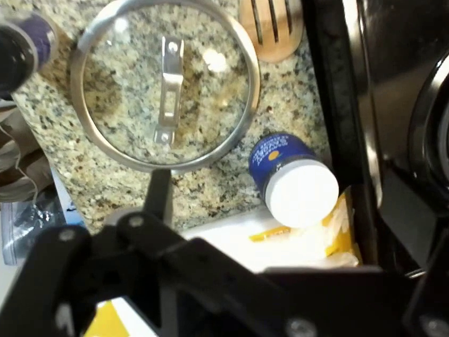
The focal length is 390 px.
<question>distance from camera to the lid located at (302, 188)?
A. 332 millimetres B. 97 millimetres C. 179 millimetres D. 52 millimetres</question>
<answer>A</answer>
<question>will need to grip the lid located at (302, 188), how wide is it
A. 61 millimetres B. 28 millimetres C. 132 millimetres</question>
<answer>A</answer>
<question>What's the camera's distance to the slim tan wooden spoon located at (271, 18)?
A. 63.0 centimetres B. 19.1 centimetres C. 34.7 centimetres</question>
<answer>C</answer>
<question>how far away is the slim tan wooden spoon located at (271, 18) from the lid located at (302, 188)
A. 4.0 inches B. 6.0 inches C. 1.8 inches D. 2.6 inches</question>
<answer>B</answer>
